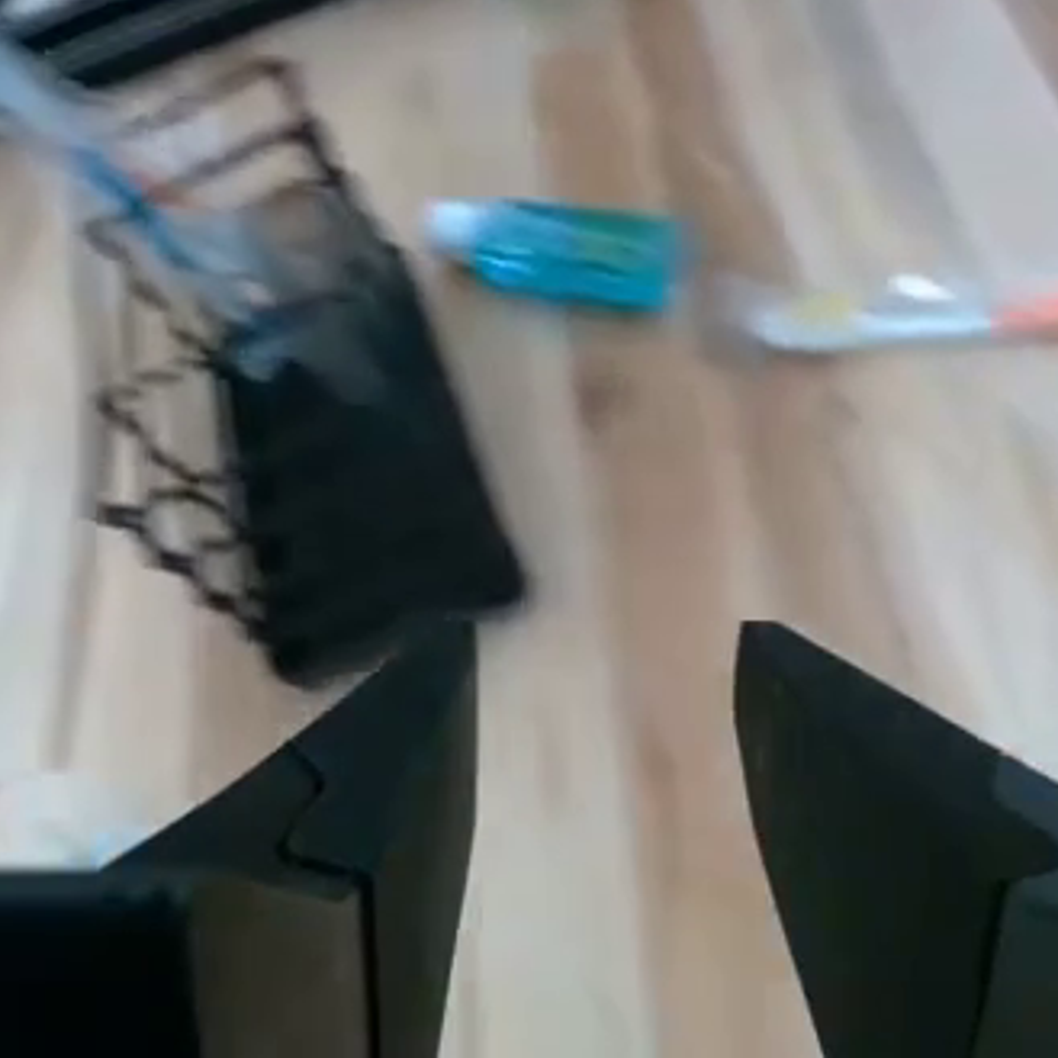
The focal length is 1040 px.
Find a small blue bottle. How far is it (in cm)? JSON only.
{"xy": [554, 252], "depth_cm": 35.3}
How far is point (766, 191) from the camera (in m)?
0.363
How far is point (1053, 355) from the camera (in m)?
0.294
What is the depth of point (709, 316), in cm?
34.2
